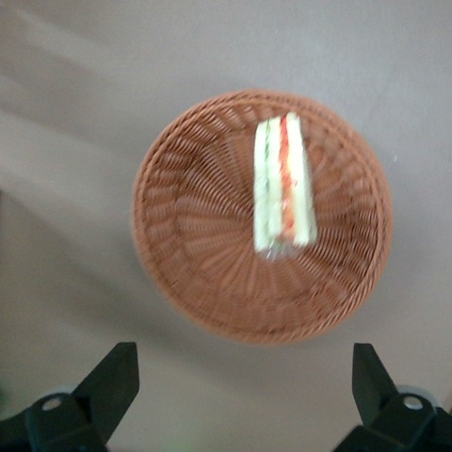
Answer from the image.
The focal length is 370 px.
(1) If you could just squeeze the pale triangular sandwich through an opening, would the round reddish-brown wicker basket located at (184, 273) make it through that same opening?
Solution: no
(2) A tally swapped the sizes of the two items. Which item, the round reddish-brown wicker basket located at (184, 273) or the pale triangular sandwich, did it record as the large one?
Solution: the pale triangular sandwich
